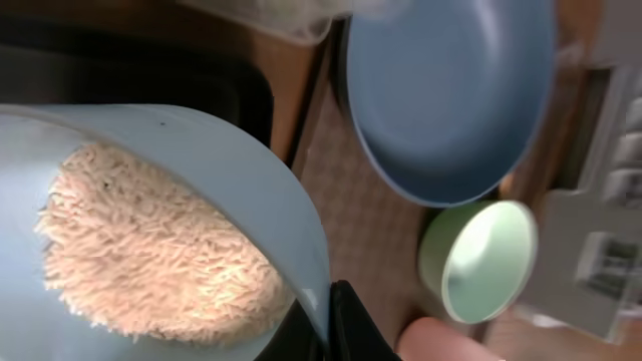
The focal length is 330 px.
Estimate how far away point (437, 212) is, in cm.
31.9
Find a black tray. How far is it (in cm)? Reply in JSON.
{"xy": [67, 64], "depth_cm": 17.0}
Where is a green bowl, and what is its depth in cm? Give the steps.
Location: (477, 246)
Opposite edges: (418, 262), (533, 262)
Size in pixels = 533 - 418 = 115 px
Real size ≈ 11.7 cm
Distance from the camera = focal length × real size / size in pixels = 330 × 11.7 / 115 = 33.6 cm
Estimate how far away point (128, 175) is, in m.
0.11
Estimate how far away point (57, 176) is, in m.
0.10
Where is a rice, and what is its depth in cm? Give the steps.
Location: (156, 270)
Opposite edges: (48, 202), (269, 328)
Size in pixels = √((269 - 48)² + (328 - 202)²) = 254 px
Real size ≈ 8.7 cm
Distance from the camera = focal length × real size / size in pixels = 330 × 8.7 / 254 = 11.3 cm
